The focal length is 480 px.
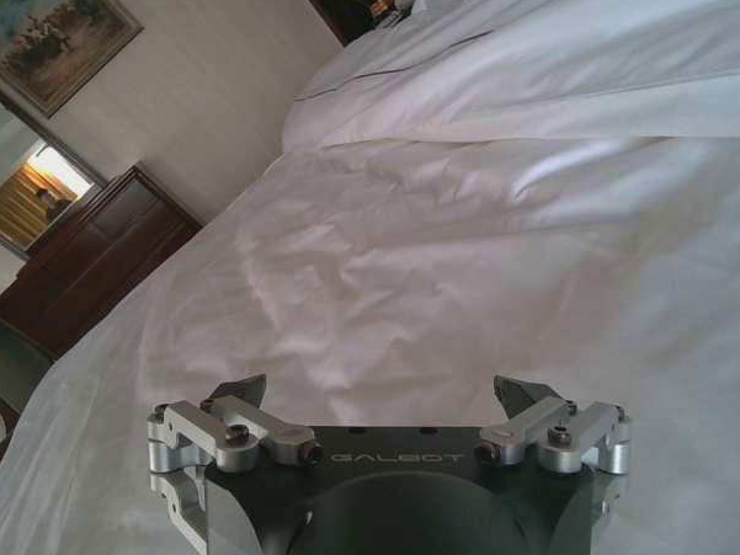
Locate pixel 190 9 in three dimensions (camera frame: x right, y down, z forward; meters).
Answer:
(-1.124, -1.680, 2.957)

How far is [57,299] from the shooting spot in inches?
105.53

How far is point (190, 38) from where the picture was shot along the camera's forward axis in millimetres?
3000

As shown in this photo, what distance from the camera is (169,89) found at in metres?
3.03

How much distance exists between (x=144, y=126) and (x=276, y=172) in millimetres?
2150

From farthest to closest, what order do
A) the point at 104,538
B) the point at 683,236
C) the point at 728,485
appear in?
1. the point at 104,538
2. the point at 683,236
3. the point at 728,485

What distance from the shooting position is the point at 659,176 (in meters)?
0.38

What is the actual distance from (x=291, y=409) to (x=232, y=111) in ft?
10.19

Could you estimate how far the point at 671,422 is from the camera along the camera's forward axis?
0.812 feet

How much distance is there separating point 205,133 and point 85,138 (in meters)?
0.72

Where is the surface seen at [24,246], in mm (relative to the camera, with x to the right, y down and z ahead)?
(-2145, -190, 2913)

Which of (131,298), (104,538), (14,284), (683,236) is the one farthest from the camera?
(14,284)

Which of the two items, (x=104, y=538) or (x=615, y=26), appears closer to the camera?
(x=615, y=26)

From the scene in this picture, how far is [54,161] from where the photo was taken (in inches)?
112.82

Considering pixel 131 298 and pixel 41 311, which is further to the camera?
pixel 41 311

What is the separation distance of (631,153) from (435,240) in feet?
0.65

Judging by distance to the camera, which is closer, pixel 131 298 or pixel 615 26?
pixel 615 26

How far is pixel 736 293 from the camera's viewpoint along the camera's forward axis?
27.2 cm

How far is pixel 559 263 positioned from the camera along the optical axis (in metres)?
0.39

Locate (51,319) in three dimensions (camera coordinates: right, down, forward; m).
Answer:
(-1.822, 0.240, 2.693)

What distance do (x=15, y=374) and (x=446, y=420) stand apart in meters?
3.11

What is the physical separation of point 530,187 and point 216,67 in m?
3.14

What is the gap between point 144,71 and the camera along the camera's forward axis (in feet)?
9.69
